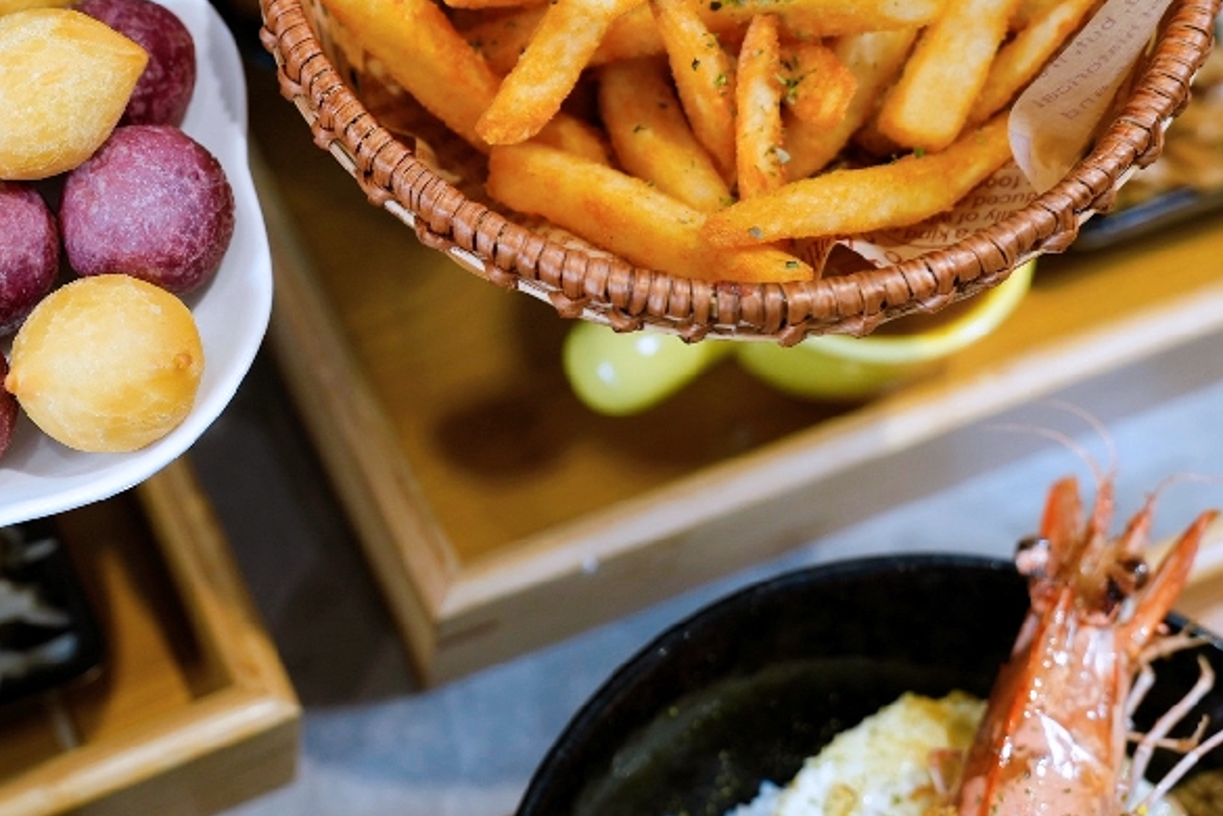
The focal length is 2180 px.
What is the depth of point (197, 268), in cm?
41.6
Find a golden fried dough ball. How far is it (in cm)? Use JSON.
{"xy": [34, 95], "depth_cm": 40.5}
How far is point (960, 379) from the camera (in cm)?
52.1
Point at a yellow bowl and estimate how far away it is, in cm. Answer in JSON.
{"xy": [774, 363], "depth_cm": 51.0}
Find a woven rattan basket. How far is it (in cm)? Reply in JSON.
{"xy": [584, 270], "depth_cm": 39.3}
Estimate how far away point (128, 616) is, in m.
0.500
